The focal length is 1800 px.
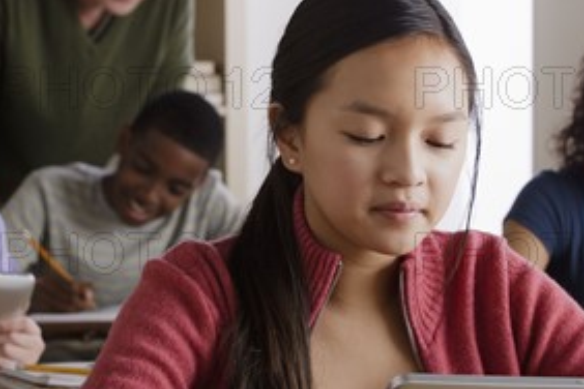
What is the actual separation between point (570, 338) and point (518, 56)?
10.3 ft

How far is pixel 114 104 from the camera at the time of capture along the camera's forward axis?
4627 millimetres

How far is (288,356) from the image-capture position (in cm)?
148

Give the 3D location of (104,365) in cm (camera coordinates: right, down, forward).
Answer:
(-15, 14, 146)

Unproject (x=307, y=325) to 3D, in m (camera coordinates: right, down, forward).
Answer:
(0.01, 0.11, 1.52)

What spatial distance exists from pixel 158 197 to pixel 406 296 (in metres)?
2.60

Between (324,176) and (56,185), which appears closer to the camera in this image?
(324,176)

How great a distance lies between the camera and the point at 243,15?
4.88 m

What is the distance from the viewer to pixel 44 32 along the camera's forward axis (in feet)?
13.7

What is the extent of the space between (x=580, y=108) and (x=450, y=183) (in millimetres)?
1658

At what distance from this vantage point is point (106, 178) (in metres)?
4.20

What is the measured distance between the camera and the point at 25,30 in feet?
13.5

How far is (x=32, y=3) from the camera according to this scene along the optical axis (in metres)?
4.14

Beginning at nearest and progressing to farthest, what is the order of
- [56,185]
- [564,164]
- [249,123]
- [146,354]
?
[146,354] → [564,164] → [56,185] → [249,123]

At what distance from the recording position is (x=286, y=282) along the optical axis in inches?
59.9

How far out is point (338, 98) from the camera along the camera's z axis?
4.94 feet

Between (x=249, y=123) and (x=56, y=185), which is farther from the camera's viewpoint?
(x=249, y=123)

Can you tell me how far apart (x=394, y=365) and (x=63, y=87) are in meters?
3.01

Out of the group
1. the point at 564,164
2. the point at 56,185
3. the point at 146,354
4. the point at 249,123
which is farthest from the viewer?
the point at 249,123

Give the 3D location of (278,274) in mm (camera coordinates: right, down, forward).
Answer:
(-11, 67, 1524)

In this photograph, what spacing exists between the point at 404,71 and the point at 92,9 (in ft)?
9.24

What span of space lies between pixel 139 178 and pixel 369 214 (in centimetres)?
266

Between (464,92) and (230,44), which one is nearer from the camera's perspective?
(464,92)
